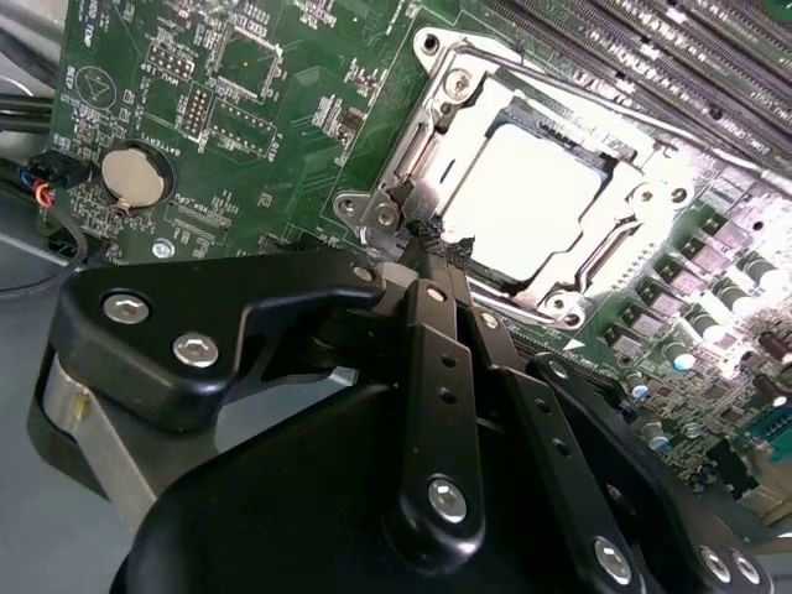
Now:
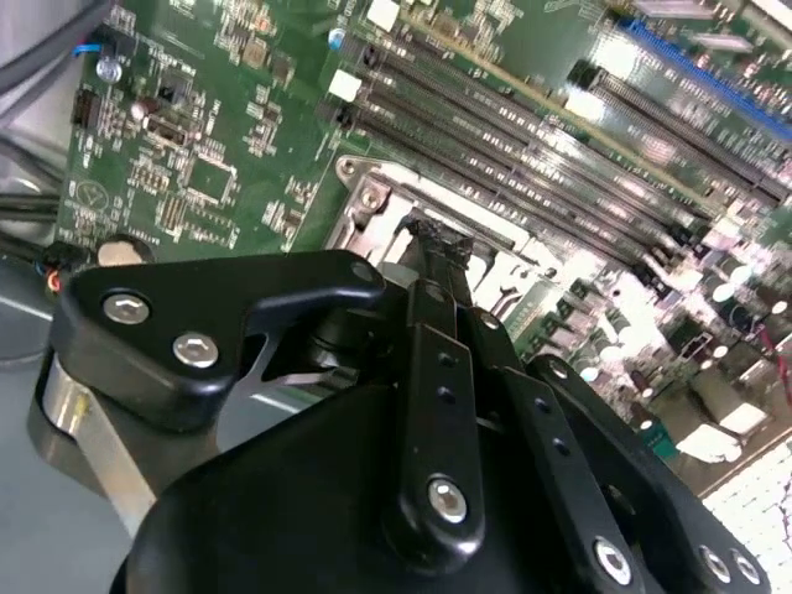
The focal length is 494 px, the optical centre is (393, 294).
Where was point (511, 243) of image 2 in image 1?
[632, 153]
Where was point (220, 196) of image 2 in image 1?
[260, 87]
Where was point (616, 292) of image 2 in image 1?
[758, 225]
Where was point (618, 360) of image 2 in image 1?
[747, 318]
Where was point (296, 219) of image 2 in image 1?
[356, 120]
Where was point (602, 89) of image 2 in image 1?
out of view
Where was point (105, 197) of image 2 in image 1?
[113, 89]
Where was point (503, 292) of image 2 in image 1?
[616, 222]
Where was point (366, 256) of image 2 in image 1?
[447, 168]
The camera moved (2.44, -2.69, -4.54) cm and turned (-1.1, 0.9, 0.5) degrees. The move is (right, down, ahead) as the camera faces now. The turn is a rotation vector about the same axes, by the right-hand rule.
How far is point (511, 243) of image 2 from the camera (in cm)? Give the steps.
In image 1: (632, 153)
Lens distortion: small
Corrected for the turn = (632, 153) rotated by (1.1, -0.9, -0.5) degrees = (623, 142)
Shift in x = 623 − 511 = 112 px
Pixels from centre = 623 − 393 = 230 px
Depth = (focal length × move right − pixels from centre × move ahead) / shift = (494 × 2.44 − 230 × (-4.54)) / 112 = (1205.36 − (-1044.2)) / 112 = 2249.56 / 112 = 20.1 cm
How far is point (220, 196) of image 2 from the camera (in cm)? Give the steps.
In image 1: (260, 87)
Lens distortion: small
Corrected for the turn = (260, 87) rotated by (1.1, -0.9, -0.5) degrees = (249, 76)
Shift in y = 76 − 196 = -120 px
Pixels from centre = 76 − 294 = -218 px
Depth = (focal length × move down − pixels from centre × move ahead) / shift = (494 × (-2.69) − (-218) × (-4.54)) / (-120) = (-1328.86 − 989.72) / (-120) = -2318.58 / (-120) = 19.3 cm
